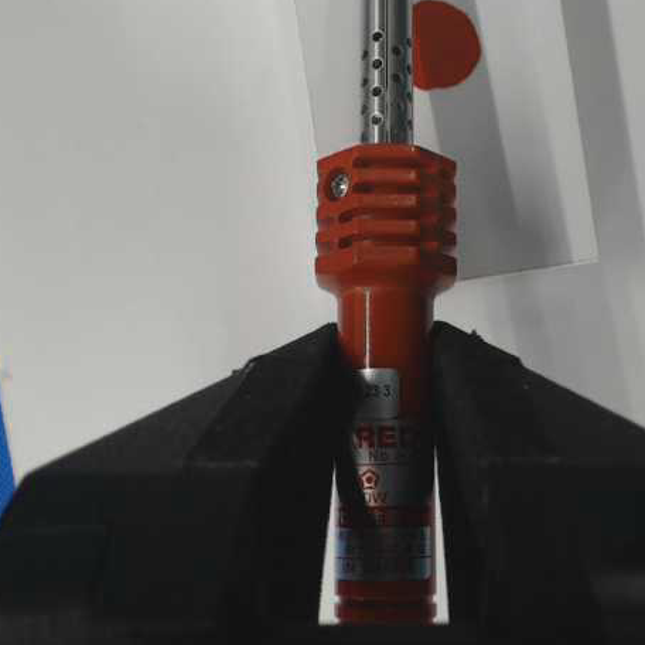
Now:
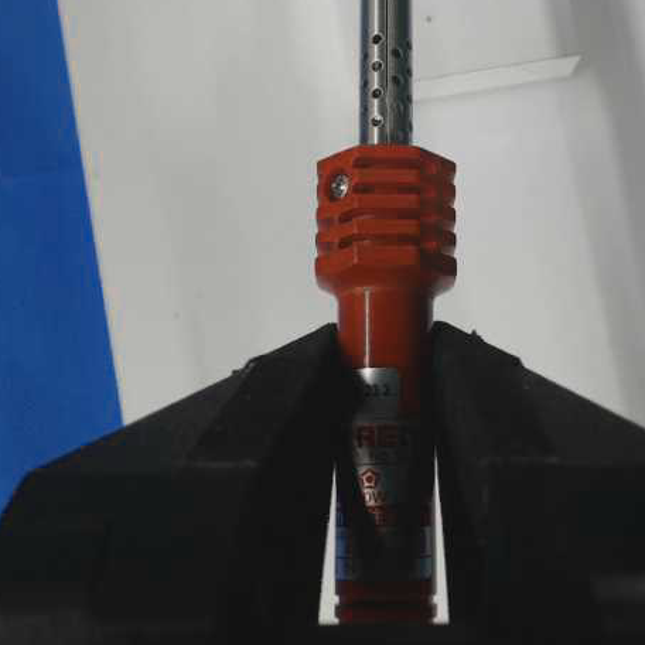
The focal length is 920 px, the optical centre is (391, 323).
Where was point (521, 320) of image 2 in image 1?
hidden
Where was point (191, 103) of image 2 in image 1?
[122, 282]
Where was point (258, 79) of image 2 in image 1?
[203, 254]
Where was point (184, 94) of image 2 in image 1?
[113, 270]
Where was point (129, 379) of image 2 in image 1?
hidden
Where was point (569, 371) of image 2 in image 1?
hidden
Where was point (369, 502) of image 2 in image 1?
moved
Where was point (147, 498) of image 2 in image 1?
on the gripper
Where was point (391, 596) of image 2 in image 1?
moved
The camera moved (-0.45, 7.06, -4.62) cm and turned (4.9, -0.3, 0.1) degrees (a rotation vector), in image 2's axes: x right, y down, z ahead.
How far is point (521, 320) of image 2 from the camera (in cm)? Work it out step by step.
Same point in image 1: hidden, so can't triangulate
Estimated depth: about 24.8 cm
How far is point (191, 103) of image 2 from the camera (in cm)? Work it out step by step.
Same point in image 1: (122, 282)
Lens distortion: small
Without the rotation = (122, 282) rotated by (-4.9, 0.3, -0.1) degrees = (127, 361)
Parallax in y = 361 - 103 = 258 px
Pixels from centre = 361 - 323 = 38 px
Depth = (focal length * move down - pixels from centre * move ahead) / parallax = (920 * 7.06 - 38 * (-4.62)) / 258 = (6495.2 - (-175.56)) / 258 = 6670.76 / 258 = 25.9 cm
